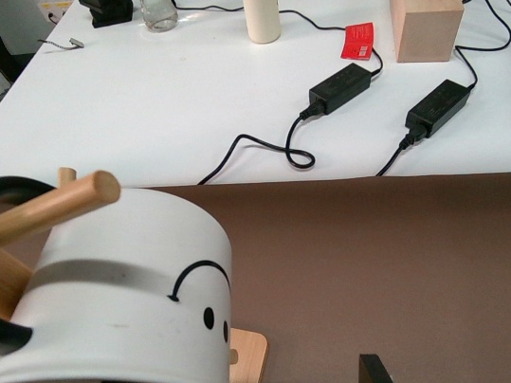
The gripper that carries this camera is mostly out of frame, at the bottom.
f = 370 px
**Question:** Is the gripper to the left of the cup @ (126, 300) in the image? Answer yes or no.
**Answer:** no

